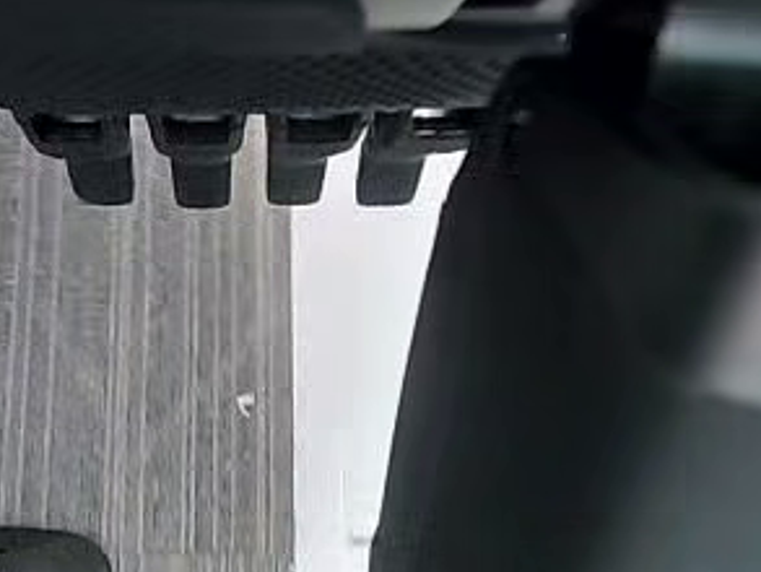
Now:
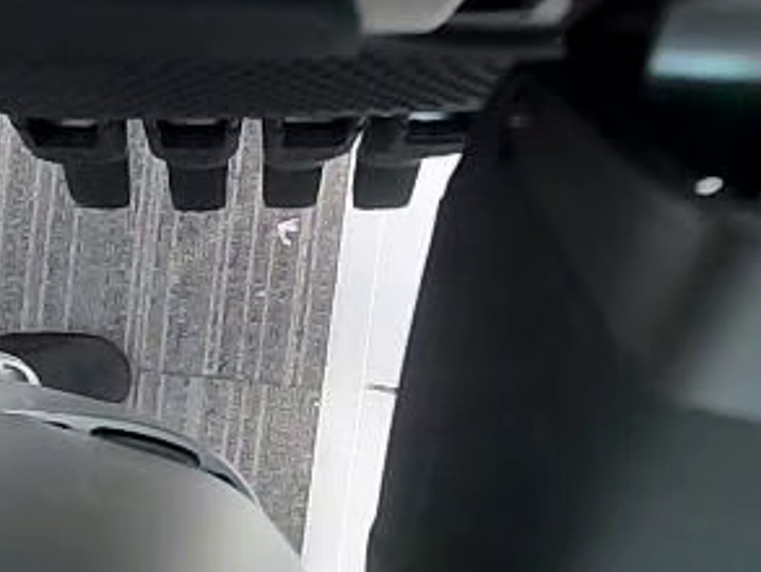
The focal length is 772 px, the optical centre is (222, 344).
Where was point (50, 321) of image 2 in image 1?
[28, 512]
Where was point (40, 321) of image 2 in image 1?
[17, 512]
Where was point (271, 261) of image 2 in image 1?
[234, 432]
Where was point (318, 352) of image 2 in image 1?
[287, 515]
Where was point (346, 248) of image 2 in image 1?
[302, 414]
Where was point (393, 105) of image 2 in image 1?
on the gripper
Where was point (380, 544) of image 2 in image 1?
on the gripper
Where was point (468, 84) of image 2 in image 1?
on the gripper
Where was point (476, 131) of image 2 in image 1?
on the gripper
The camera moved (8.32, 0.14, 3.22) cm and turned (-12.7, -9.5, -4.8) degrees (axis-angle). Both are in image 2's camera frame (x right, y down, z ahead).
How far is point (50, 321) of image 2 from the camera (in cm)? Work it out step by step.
Same point in image 1: (28, 512)
Lens distortion: small
With the camera's turn undone = (28, 512) rotated by (12.7, 9.5, 4.8) degrees = (157, 325)
Parallax in x = 157 - 50 = 107 px
Pixels from centre = 157 - 222 = -65 px
Depth = (focal length * move right - pixels from centre * move ahead) / parallax = (772 * 8.32 - (-65) * 3.22) / 107 = (6423.04 - (-209.3)) / 107 = 6632.34 / 107 = 62.0 cm
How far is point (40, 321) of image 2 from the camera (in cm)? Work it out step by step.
Same point in image 1: (17, 512)
Lens distortion: small
With the camera's turn undone = (17, 512) rotated by (12.7, 9.5, 4.8) degrees = (147, 324)
Parallax in x = 147 - 40 = 107 px
Pixels from centre = 147 - 222 = -75 px
Depth = (focal length * move right - pixels from centre * move ahead) / parallax = (772 * 8.32 - (-75) * 3.22) / 107 = (6423.04 - (-241.5)) / 107 = 6664.54 / 107 = 62.3 cm
